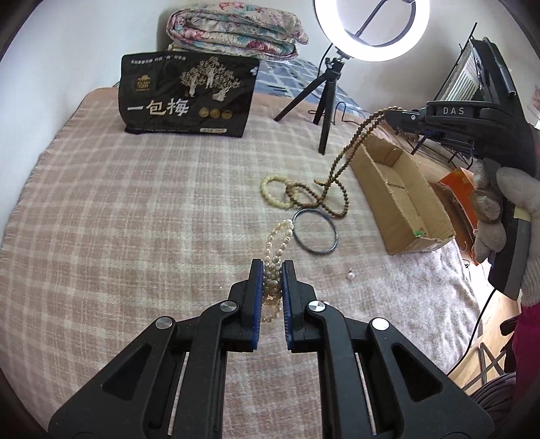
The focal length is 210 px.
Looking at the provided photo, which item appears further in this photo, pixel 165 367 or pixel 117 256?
pixel 117 256

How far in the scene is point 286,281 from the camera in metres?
0.098

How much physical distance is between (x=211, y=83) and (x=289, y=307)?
335 mm

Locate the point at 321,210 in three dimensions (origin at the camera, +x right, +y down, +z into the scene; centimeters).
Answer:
(7.7, -0.3, 30.7)

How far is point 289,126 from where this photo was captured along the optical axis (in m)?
0.439

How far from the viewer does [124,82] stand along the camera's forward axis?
22.7 cm

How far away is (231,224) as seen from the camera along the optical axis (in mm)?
252

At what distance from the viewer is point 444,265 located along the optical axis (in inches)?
12.69

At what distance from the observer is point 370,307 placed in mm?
230

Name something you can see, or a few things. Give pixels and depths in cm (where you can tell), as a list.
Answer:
- checked blanket (135, 216): 21.5 cm
- pale bead bracelet (272, 191)
- pearl strand (277, 250)
- string (351, 149)

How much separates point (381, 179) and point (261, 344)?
295 millimetres

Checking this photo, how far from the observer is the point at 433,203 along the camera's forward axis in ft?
1.141

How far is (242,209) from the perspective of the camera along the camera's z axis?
0.270 meters

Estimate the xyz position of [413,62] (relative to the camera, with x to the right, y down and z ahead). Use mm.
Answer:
(1383, -1457, 1250)

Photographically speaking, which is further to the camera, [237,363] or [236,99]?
[236,99]

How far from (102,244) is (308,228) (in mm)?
265

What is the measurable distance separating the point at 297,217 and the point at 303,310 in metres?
0.211

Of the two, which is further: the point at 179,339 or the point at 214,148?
the point at 214,148
